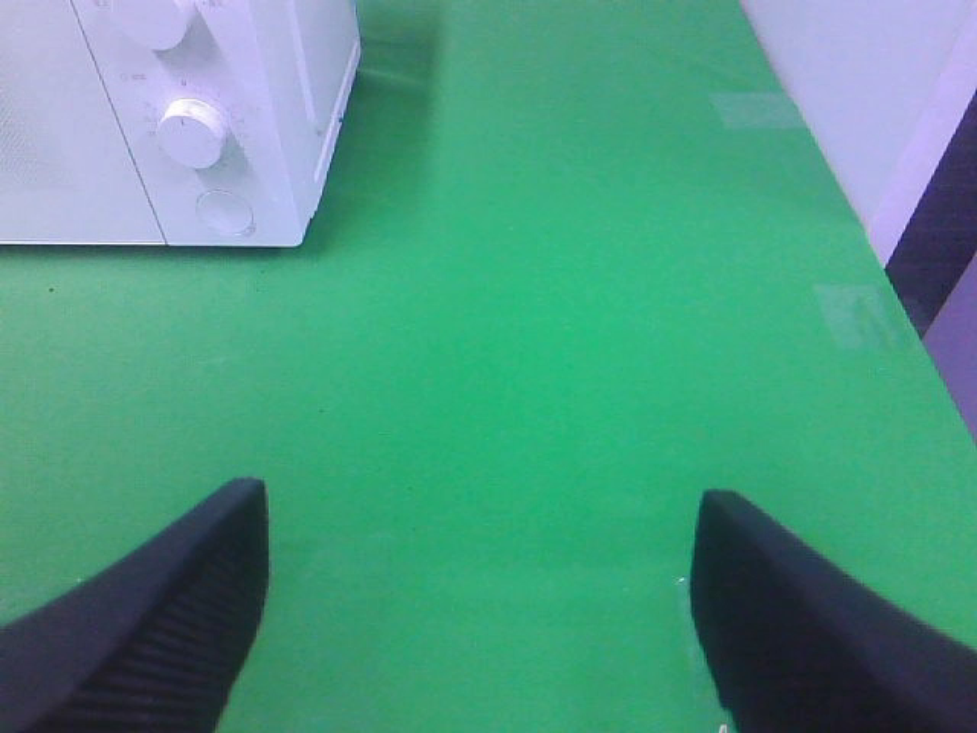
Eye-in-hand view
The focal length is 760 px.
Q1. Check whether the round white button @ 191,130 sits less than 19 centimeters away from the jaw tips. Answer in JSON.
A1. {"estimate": false}

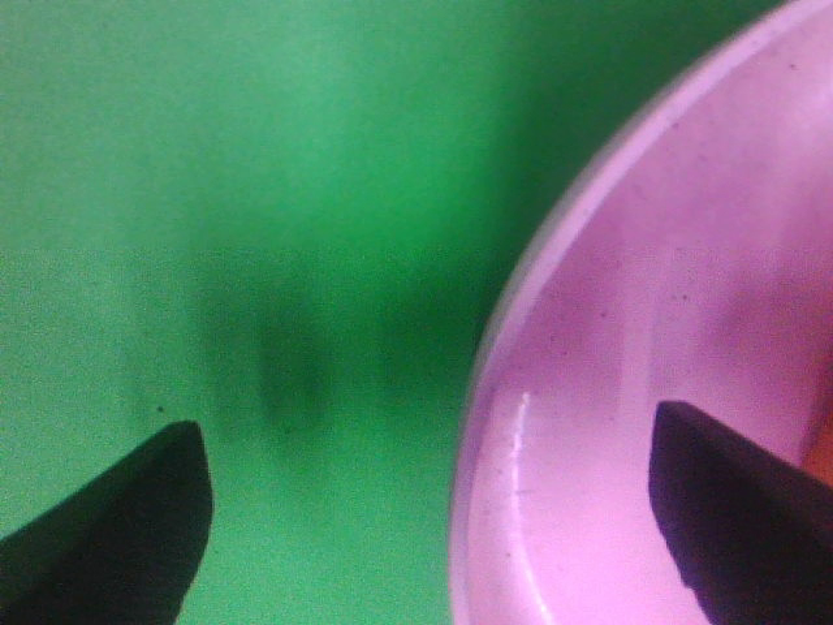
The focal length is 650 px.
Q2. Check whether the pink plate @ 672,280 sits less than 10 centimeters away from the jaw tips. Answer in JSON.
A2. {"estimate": true}

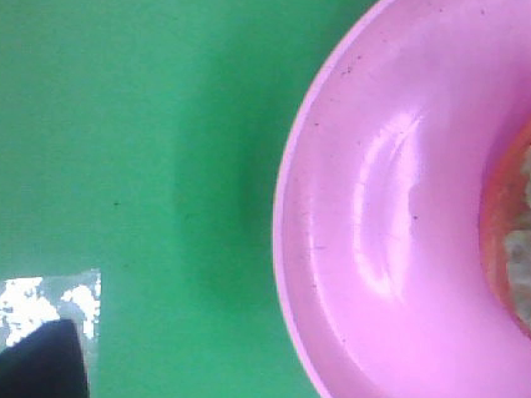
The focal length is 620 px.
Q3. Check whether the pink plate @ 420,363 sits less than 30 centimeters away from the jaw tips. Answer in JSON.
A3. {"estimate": true}

